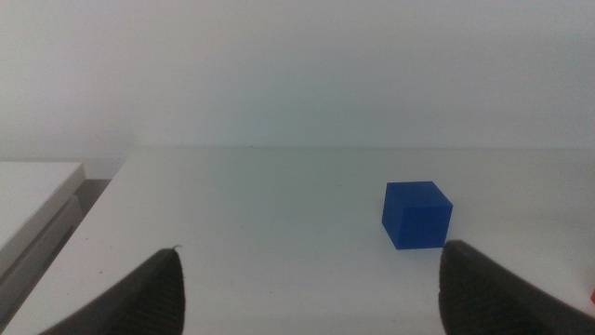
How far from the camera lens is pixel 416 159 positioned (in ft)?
2.048

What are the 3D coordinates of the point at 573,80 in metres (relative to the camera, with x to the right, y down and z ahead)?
(0.404, -0.128, 0.619)

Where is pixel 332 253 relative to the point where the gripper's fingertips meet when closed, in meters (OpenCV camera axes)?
(0.031, 0.055, 0.304)

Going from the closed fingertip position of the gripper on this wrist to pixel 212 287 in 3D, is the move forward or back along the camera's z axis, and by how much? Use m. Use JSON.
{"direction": "forward", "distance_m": 0.258}

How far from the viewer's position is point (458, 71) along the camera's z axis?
60.5 cm

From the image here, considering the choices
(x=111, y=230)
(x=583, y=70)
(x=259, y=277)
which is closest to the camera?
(x=259, y=277)

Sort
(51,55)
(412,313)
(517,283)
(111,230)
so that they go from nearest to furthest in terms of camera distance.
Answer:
1. (517,283)
2. (412,313)
3. (111,230)
4. (51,55)

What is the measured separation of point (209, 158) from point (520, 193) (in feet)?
1.379

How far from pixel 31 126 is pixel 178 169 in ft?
0.776

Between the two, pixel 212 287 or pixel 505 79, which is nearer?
pixel 212 287

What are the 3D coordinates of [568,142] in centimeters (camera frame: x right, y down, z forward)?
(42.8, -3.9, 66.7)

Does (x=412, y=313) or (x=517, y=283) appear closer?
(x=517, y=283)

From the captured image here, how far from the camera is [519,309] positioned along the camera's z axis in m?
0.080

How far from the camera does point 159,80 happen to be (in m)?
0.592

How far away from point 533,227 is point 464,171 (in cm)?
13.8

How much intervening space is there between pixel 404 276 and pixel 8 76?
1.893 feet

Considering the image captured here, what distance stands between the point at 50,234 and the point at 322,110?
386 mm

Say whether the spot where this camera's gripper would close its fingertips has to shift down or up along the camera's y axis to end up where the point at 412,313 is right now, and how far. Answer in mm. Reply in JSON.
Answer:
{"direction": "down", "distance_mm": 92}

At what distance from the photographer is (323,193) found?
52.8 centimetres

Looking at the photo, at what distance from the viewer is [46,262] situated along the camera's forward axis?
479 mm

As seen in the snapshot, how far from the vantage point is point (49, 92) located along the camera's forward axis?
1.945 ft

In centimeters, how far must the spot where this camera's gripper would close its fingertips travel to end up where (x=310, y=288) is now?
27.0

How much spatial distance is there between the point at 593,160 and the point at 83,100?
758 millimetres

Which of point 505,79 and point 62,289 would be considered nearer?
point 62,289

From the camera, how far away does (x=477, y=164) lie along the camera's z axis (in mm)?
618

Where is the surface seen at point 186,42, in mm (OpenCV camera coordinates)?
(-149, -169, 570)

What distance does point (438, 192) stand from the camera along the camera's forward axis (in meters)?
0.431
